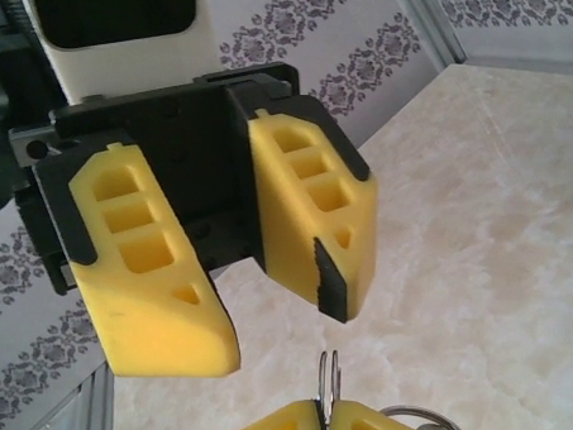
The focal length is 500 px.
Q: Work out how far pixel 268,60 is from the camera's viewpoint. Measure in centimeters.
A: 74.0 centimeters
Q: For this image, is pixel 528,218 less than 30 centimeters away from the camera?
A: nope
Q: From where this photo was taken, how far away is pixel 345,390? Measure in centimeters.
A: 43.7 centimeters
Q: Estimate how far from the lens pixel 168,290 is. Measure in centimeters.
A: 10.9 centimeters
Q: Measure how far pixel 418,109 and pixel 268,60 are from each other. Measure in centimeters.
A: 23.0 centimeters
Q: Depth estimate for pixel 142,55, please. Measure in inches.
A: 6.1 inches
